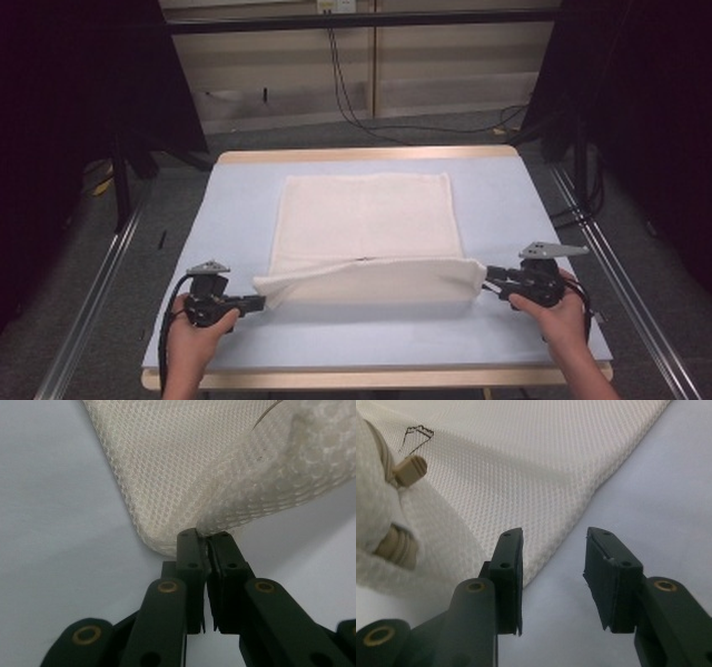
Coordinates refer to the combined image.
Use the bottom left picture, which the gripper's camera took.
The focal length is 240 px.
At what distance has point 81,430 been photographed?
0.473ft

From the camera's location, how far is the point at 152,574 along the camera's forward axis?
0.131 metres

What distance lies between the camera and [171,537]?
117 millimetres

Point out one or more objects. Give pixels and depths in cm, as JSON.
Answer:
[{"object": "towel", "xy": [193, 461], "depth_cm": 16.1}]

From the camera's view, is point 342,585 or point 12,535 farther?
point 342,585

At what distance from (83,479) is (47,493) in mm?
20

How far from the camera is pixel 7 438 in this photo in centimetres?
12.6

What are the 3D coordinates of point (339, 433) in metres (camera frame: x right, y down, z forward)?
(0.033, -0.021, 0.049)

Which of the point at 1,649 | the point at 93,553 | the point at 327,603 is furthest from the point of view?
the point at 327,603

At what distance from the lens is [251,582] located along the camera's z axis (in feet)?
0.241

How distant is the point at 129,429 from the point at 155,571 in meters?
0.090

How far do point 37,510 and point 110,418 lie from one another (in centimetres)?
7.1

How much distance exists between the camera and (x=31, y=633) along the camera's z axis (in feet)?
0.337

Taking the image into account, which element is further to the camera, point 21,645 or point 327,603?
point 327,603

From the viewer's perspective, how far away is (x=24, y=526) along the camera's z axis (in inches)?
4.54

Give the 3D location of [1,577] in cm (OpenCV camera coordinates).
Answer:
(-7.7, 1.9, 10.5)

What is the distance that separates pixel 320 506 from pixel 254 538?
0.081 m

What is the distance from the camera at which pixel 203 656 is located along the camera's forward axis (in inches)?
4.96
